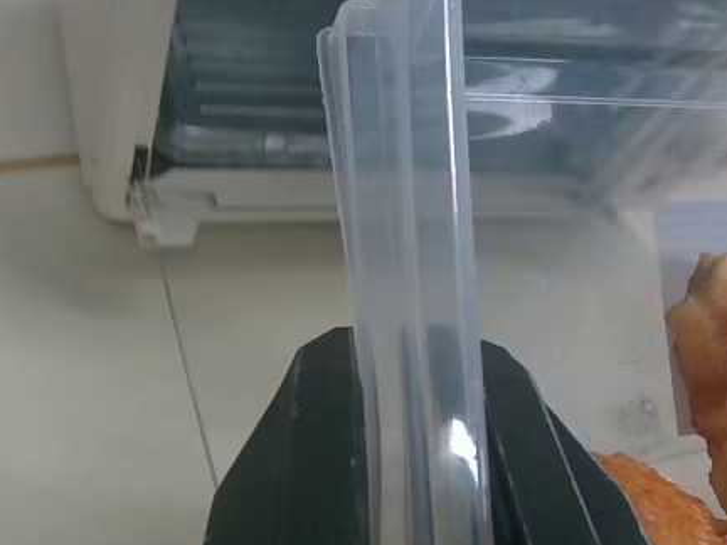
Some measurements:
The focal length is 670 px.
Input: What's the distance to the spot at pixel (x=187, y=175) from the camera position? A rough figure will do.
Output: 24 centimeters
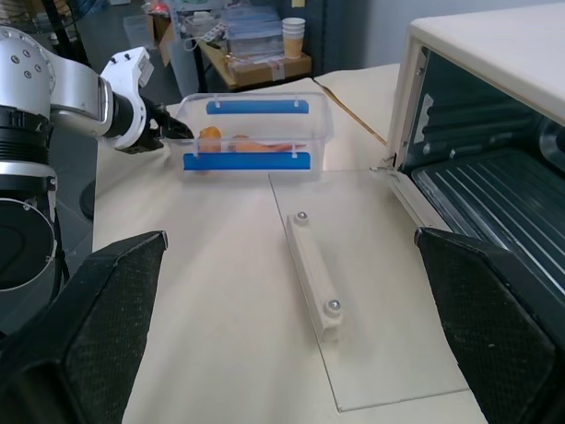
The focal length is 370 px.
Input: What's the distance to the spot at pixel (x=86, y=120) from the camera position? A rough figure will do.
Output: 33 centimeters
